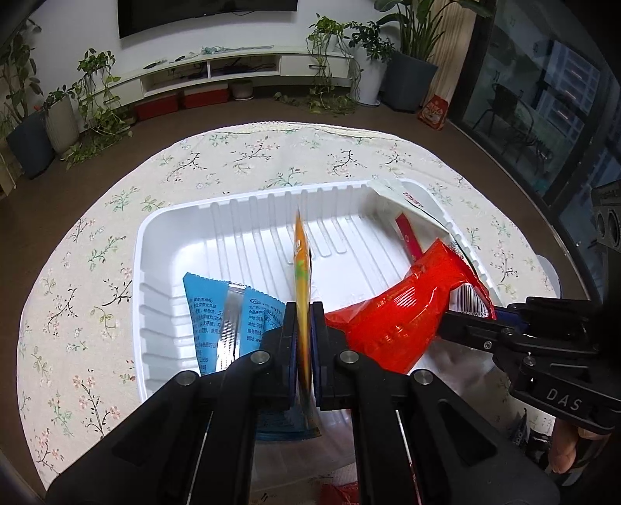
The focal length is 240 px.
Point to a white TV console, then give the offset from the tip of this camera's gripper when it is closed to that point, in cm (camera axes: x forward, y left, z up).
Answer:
(241, 66), offset (125.0, 46.7, 141.1)

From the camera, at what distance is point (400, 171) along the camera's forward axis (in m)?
0.298

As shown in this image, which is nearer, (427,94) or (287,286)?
(287,286)

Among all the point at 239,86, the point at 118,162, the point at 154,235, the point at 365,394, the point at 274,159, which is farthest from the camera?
the point at 239,86

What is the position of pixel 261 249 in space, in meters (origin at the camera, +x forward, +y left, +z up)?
(0.204, 0.036, 0.000)

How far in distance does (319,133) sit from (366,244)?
0.205 metres

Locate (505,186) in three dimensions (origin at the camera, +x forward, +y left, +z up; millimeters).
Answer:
(1357, -1610, 505)

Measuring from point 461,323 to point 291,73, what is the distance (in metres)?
1.869

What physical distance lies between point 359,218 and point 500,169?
223.3cm

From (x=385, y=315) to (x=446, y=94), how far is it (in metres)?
2.353

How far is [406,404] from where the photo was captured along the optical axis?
64 millimetres

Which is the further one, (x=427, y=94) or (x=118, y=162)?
(x=427, y=94)

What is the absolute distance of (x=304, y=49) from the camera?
1308mm

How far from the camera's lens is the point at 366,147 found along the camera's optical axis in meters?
0.323

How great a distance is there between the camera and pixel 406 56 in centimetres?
126.3

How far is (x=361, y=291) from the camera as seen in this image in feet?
0.628

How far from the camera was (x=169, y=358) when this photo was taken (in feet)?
0.413

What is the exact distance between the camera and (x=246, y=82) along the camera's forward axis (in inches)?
56.02
